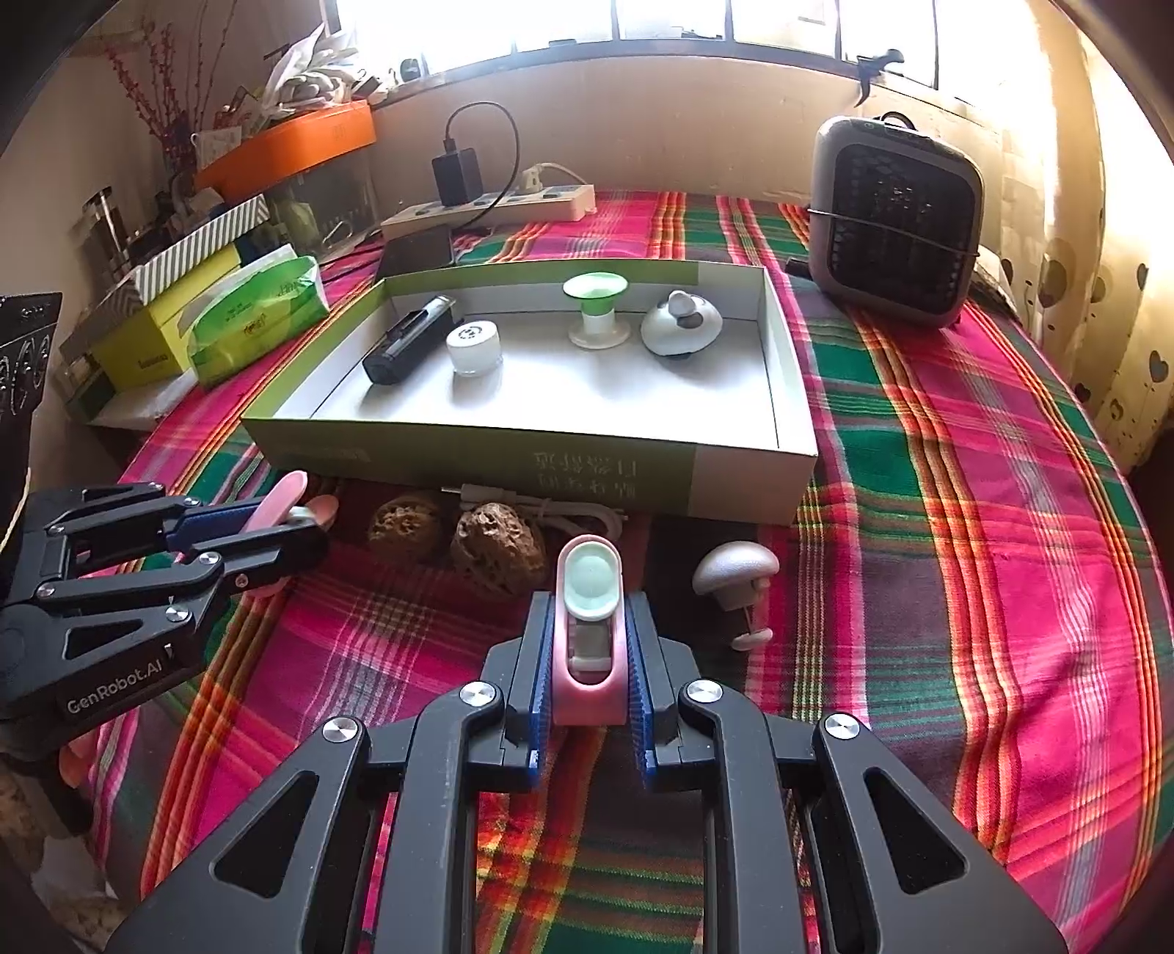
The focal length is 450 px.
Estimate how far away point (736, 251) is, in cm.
31.8
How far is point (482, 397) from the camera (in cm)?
21.0
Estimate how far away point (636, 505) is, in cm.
15.2
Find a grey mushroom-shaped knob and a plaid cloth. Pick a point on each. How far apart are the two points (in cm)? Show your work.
Grey mushroom-shaped knob: at (735, 571), depth ≈ 11.5 cm
Plaid cloth: at (931, 617), depth ≈ 11.6 cm
Gap across the image ≈ 8.1 cm
Depth gap = 11.6 − 11.5 = 0.1 cm
Distance = √(gap across the image² + depth gap²) = √(8.1² + 0.1²) = 8.1 cm
